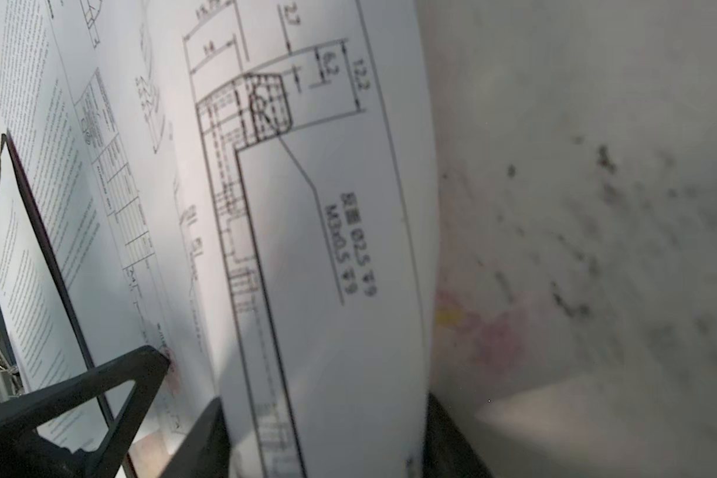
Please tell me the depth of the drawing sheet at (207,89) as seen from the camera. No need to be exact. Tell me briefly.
Depth: 0.08 metres.

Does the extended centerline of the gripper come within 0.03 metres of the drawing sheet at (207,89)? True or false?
false

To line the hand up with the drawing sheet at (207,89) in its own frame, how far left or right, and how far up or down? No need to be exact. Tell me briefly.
The gripper should go 0.02 metres left and 0.07 metres up.

